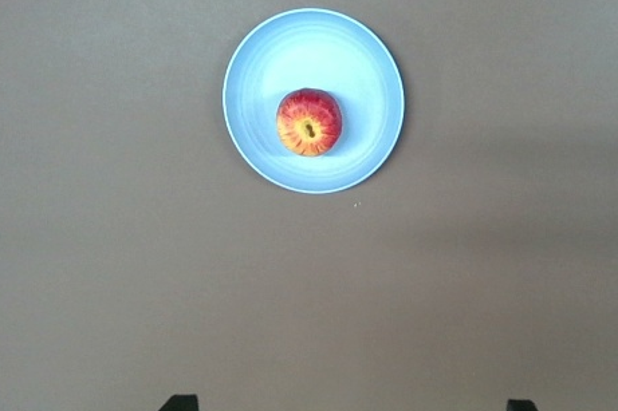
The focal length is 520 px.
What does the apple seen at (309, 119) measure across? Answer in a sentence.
A gripper closing on the apple seen at (309, 119) needs an opening of about 0.067 metres.
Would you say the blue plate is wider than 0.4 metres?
no
